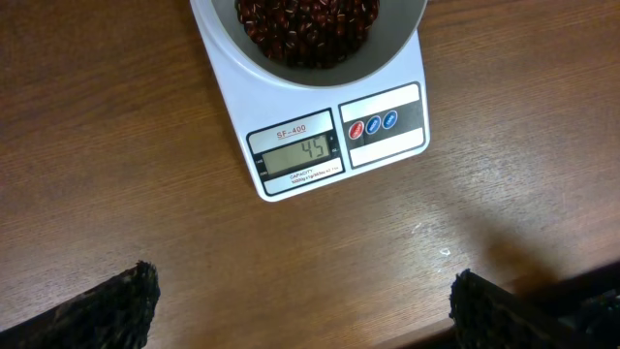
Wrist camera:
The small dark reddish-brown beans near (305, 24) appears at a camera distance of 0.197 m.
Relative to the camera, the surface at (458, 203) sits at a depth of 0.310 m.
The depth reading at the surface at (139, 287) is 0.085 m.
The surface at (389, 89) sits 0.244 m from the camera.
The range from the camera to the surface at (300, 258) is 0.295 m.
